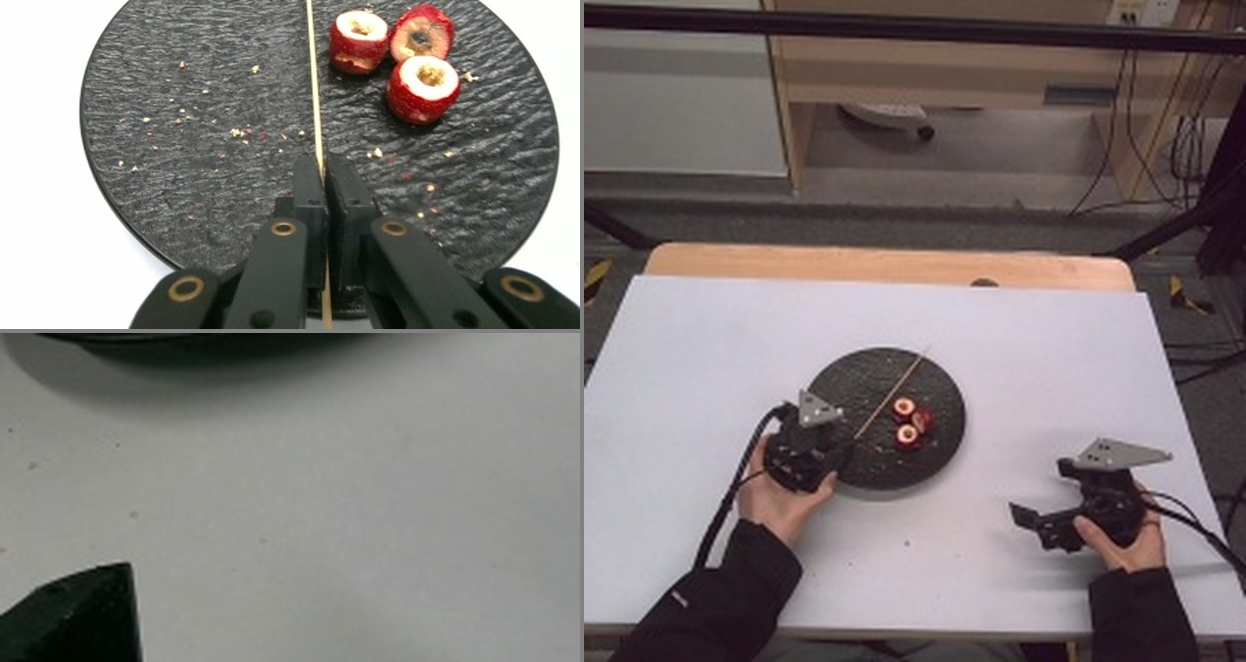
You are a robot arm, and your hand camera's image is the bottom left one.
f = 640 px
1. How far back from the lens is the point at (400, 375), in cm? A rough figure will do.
17 cm.
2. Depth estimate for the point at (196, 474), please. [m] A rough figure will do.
0.17 m.
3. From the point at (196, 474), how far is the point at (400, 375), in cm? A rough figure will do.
6 cm.
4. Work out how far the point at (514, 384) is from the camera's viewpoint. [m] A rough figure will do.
0.16 m.
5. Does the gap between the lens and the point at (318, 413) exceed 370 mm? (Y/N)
N.
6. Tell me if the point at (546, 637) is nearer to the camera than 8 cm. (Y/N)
N.
